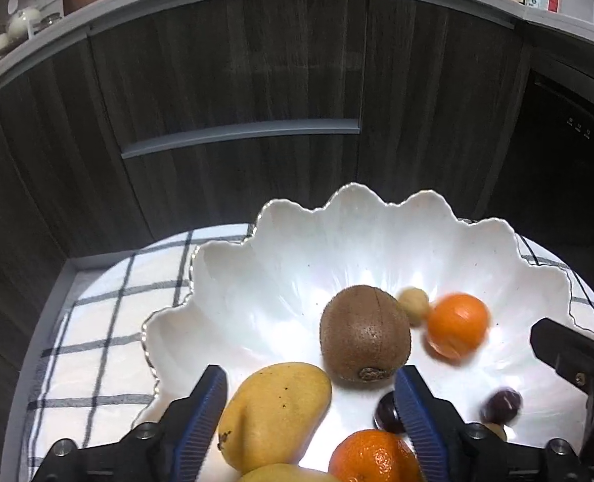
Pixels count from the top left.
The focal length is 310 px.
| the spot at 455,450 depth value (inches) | 2 |
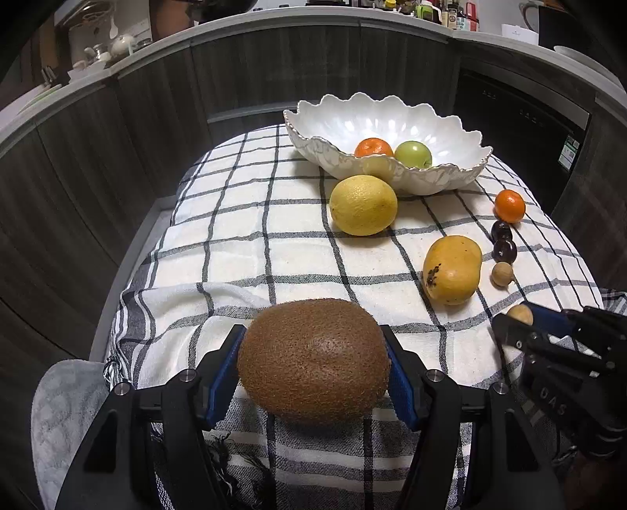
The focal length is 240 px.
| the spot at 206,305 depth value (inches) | 7 |
